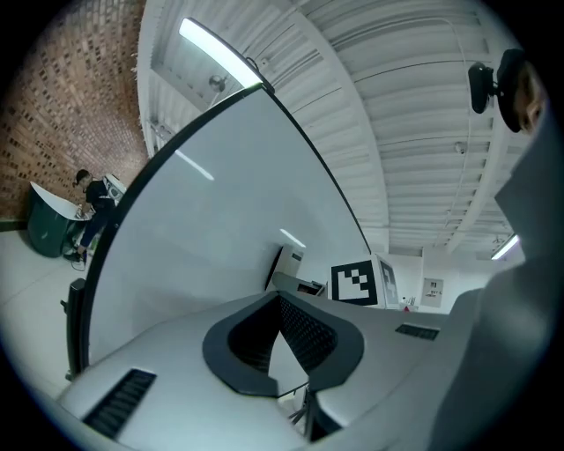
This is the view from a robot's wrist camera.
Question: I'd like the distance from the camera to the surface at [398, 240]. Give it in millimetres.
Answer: 2620 mm

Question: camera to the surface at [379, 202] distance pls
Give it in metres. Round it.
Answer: 1.97 m

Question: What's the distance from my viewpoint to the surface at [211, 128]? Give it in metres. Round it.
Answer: 0.22 m

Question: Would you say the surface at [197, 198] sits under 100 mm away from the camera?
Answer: Nope

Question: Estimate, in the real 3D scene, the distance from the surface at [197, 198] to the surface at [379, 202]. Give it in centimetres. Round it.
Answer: 258 cm

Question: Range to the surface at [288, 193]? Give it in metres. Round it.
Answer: 0.36 m

